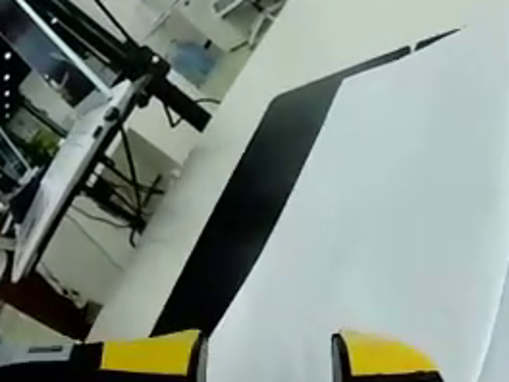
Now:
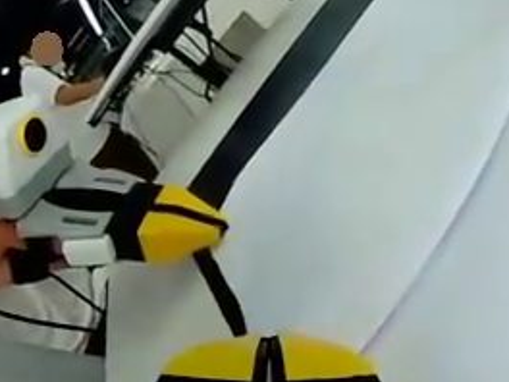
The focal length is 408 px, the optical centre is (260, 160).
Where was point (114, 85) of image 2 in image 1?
[41, 239]
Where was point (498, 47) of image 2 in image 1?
[473, 205]
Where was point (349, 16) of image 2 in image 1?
[289, 160]
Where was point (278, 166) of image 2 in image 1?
[265, 327]
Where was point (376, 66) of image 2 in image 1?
[345, 222]
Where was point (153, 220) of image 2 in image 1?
out of view
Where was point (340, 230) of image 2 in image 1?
out of view
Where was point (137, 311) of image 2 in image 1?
out of view
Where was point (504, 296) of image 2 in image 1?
out of view
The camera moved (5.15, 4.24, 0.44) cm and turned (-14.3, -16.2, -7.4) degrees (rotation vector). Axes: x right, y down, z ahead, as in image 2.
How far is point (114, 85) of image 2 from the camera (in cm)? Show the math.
In image 1: (41, 239)
Lens distortion: too large to triangulate
Estimated depth ≈ 46.3 cm
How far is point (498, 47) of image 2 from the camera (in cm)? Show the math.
In image 1: (473, 205)
Lens distortion: too large to triangulate
Estimated depth ≈ 13.8 cm
